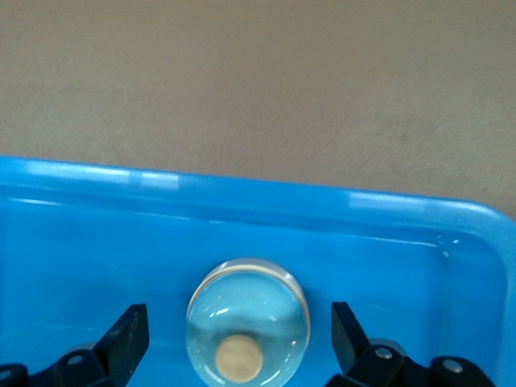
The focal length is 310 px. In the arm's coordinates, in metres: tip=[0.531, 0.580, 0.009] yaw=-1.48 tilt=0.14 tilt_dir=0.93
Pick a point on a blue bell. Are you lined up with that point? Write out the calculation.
Blue bell: pixel (248, 330)
Spot straight below the gripper: (239, 308)
Gap right in the image ≈ 0.008 m
Gap up in the image ≈ 0.001 m
Image right, in the arm's axes = (cos(yaw), sin(yaw)) = (cos(-1.48), sin(-1.48)) = (0.091, -0.996)
Image up, in the arm's axes = (-sin(yaw), cos(yaw)) = (0.996, 0.091)
Move = gap right × image right + gap up × image up = 0.008 × (0.091, -0.996) + 0.001 × (0.996, 0.091) = (0.002, -0.008) m
Target = tip + move = (0.531, 0.580) + (0.002, -0.008) = (0.533, 0.572) m
Distance to move = √(0.002² + (-0.008)²) = 0.008 m
Lined up (within 0.02 m)? 0.008 < 0.02, so yes
